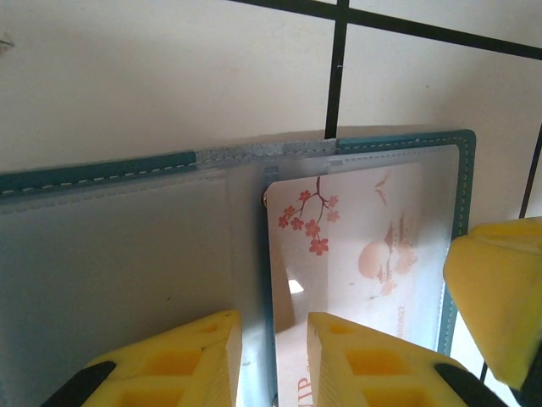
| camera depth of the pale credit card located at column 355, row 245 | 11.1 centimetres. |
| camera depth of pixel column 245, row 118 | 9.0 centimetres. |
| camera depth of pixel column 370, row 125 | 10.5 centimetres. |
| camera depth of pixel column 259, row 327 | 10.6 centimetres. |
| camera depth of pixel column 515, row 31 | 11.7 centimetres. |
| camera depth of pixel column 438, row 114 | 11.4 centimetres. |
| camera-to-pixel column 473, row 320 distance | 8.7 centimetres. |
